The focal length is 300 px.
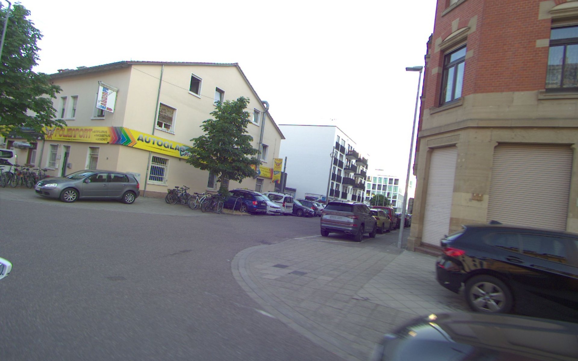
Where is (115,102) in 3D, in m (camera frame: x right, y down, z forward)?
(-10.87, -5.17, 18.46)

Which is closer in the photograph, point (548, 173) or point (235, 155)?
point (548, 173)

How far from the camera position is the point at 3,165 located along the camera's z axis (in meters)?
18.0

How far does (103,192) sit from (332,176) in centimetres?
4525

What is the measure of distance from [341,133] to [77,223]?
53.4 meters

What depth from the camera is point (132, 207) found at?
47.7 feet

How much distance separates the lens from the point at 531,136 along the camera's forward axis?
877cm

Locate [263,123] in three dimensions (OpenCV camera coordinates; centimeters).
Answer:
(-267, -631, 2974)

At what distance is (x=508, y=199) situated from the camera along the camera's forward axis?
9074 millimetres

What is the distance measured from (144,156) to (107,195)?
233 inches

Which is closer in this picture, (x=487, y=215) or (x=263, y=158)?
(x=487, y=215)

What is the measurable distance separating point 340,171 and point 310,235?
4765cm

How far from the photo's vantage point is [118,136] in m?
17.9

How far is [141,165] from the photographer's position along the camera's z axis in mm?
19210

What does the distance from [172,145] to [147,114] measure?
8.55 ft

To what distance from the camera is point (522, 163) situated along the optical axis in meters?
8.99

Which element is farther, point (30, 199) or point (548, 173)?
point (30, 199)

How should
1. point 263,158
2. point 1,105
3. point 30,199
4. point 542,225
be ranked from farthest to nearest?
point 263,158 > point 1,105 > point 30,199 > point 542,225

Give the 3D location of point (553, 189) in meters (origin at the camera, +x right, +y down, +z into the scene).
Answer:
(7.60, 0.04, 8.58)

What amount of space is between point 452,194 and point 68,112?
25.0 metres

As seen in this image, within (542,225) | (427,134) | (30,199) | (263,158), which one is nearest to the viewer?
(542,225)

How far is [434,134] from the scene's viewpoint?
10886mm

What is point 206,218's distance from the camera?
14738mm
